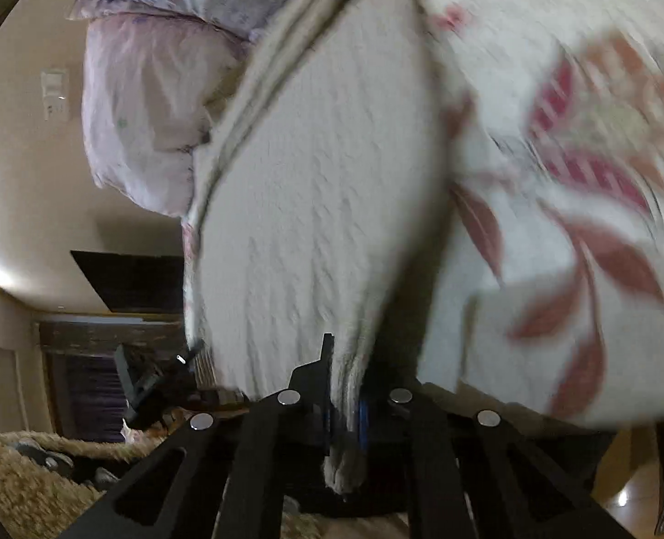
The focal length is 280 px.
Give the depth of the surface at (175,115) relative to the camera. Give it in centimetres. 37 centimetres
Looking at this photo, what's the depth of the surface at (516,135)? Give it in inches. 3 inches
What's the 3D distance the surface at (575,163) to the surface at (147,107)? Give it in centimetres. 53 centimetres
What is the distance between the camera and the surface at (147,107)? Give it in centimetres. 34 centimetres
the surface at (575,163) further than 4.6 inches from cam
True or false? false
